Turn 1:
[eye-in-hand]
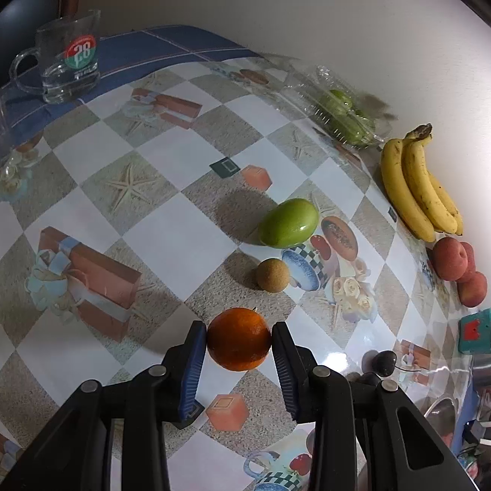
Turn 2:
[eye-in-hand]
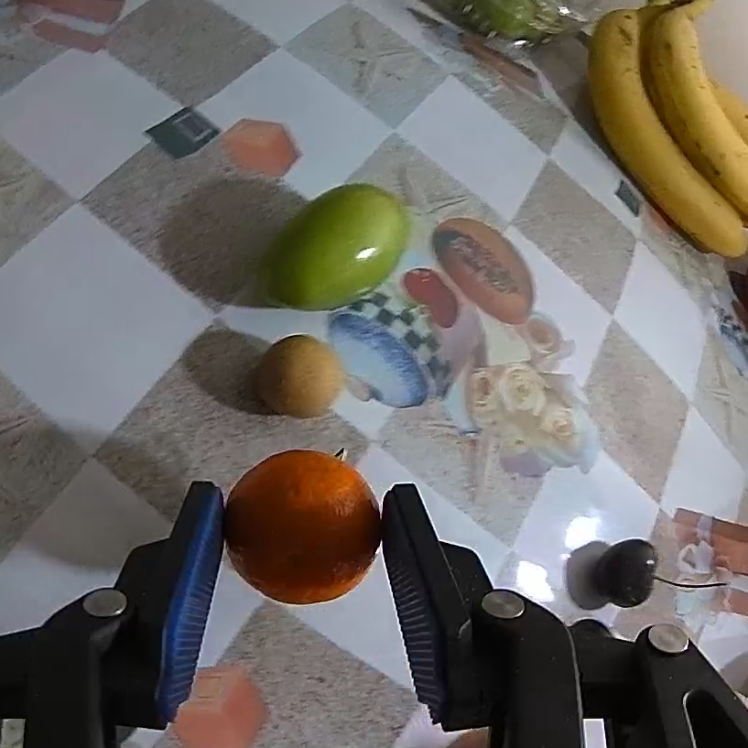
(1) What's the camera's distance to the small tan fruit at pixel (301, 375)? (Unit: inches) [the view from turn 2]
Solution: 6.4
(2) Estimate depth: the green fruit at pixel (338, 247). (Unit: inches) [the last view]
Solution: 6.6
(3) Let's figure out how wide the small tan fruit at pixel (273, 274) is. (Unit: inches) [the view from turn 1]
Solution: 1.0
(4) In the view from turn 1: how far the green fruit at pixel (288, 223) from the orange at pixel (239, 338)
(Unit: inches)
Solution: 3.6
